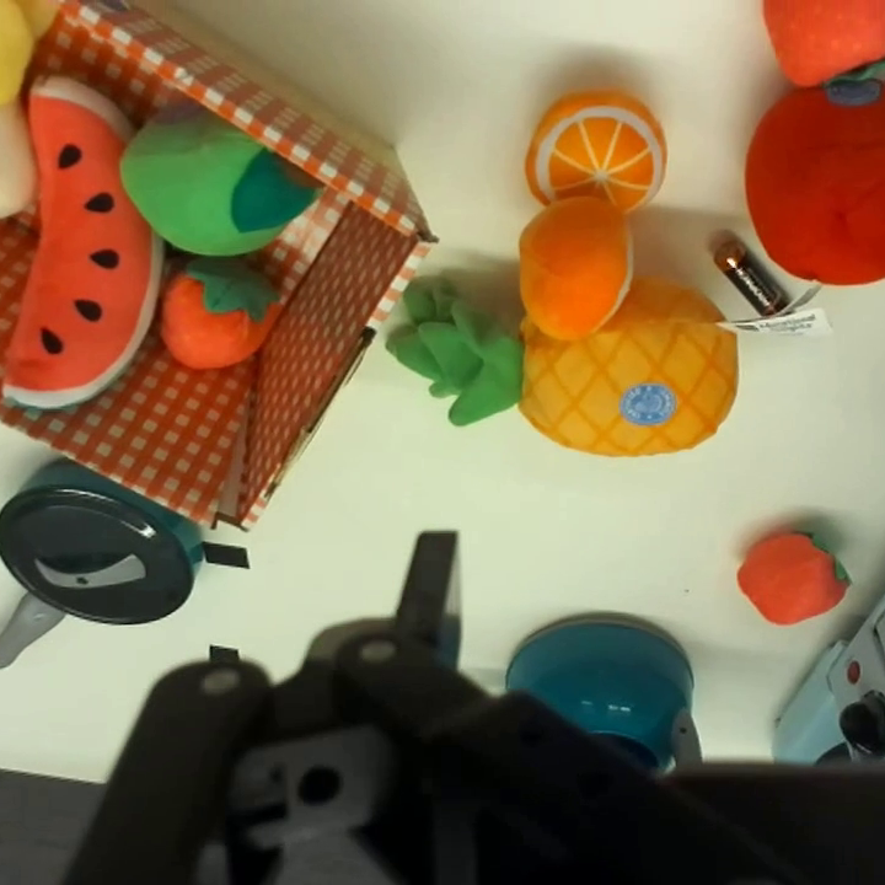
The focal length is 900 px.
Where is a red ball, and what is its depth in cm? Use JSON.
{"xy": [849, 155], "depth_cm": 35.6}
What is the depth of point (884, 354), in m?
0.46
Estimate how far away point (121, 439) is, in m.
0.41
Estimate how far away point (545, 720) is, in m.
0.10
